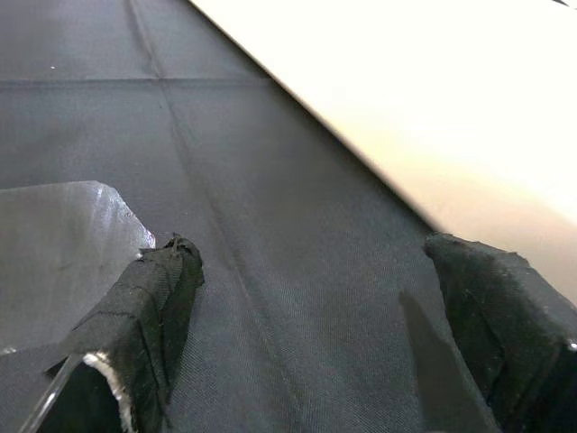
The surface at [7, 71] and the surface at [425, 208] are 21.7 centimeters apart.
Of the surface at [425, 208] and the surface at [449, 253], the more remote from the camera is the surface at [425, 208].
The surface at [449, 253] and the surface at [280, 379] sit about 5.7 centimeters from each other.
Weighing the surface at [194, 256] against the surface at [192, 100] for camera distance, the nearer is the surface at [194, 256].
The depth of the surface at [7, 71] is 18.4 centimeters.
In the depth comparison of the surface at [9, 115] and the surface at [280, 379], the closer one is the surface at [280, 379].
